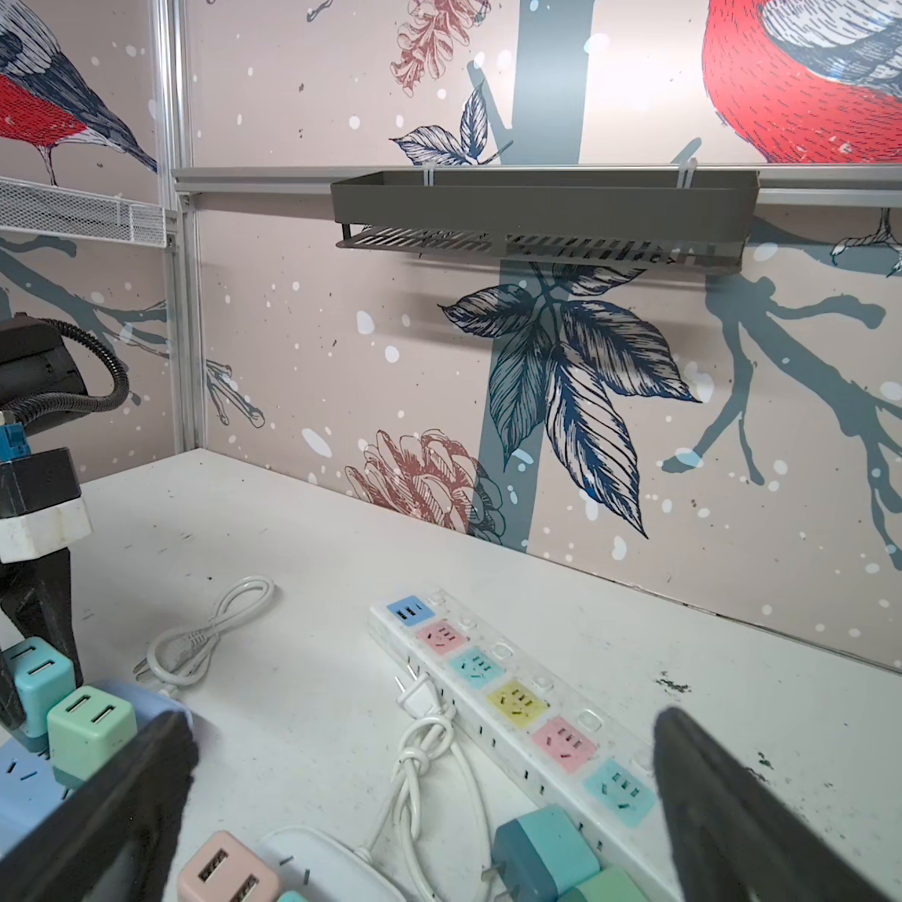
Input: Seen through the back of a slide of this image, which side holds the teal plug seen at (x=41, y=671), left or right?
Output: Right.
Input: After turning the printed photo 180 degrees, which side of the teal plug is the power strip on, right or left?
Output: Left.
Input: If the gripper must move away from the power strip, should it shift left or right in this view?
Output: Left.
